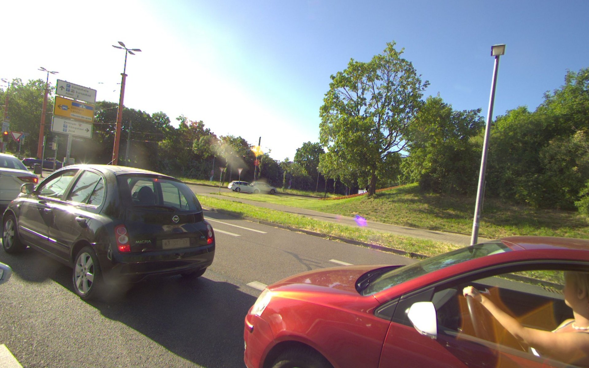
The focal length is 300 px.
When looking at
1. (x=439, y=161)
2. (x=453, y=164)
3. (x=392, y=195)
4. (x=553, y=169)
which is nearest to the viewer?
(x=553, y=169)

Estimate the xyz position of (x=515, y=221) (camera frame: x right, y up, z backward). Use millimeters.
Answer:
(11316, -1464, -15597)

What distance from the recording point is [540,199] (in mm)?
16517

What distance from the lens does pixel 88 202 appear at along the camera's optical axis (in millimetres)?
3963

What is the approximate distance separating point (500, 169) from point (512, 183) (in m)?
1.23

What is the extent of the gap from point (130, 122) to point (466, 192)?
6445 centimetres

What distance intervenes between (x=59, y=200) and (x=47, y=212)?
0.21 metres

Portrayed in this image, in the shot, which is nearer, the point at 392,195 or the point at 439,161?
the point at 439,161

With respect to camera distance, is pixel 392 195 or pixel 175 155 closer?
pixel 392 195

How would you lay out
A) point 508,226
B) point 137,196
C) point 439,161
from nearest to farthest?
point 137,196 < point 508,226 < point 439,161

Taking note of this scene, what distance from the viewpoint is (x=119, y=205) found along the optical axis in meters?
3.49

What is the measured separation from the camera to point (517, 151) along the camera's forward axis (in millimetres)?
20120

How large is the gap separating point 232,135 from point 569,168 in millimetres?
40131

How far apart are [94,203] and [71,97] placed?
2073 cm

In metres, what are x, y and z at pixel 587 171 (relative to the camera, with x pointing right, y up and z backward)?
(15.43, 1.05, -16.03)

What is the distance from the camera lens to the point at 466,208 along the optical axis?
18088mm

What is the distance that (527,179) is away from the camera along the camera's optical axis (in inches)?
676

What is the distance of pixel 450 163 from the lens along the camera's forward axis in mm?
19578

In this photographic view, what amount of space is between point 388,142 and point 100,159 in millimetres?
64441

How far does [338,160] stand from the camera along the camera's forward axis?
2075 cm

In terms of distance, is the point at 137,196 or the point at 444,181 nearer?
the point at 137,196

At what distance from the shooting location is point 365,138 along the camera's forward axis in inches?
890

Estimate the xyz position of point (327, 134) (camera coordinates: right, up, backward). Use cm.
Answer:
(239, 421, -2294)
